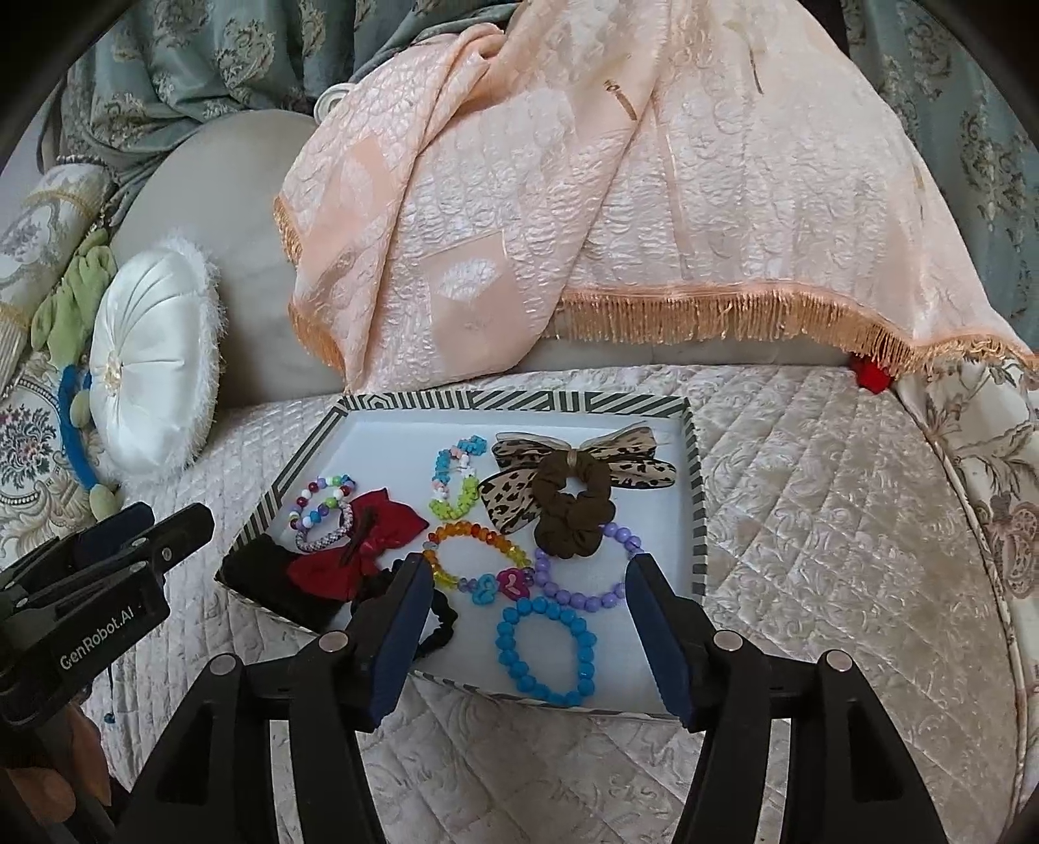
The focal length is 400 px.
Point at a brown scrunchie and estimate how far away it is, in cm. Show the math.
Location: (568, 526)
Edge pixels: (540, 506), (610, 500)
Size in pixels = √((610 − 540)² + (506 − 500)²) = 70 px
Physical size ≈ 4.5 cm
Distance from the camera = focal length × physical size ÷ size in pixels = 400 × 4.5 ÷ 70 = 25.7 cm
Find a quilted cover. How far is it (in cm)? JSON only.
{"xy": [842, 540], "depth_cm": 21.0}
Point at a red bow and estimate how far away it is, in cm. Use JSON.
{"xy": [384, 522], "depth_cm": 27.6}
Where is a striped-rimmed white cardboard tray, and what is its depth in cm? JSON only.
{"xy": [380, 437], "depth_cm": 37.3}
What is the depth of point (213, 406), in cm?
41.4
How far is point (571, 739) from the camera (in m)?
0.169
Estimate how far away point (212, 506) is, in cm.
36.0
